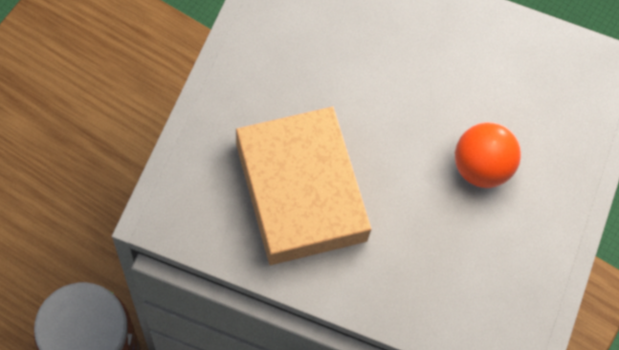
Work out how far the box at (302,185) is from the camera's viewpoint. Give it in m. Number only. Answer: 0.723
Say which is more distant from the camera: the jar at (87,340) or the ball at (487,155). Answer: jar
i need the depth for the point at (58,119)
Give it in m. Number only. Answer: 1.147
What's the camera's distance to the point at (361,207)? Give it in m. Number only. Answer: 0.720
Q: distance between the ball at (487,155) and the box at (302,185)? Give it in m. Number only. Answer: 0.119
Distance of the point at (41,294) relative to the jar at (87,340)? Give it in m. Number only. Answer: 0.155
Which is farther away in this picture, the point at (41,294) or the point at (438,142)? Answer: point at (41,294)
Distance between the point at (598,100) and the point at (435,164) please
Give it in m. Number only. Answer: 0.125
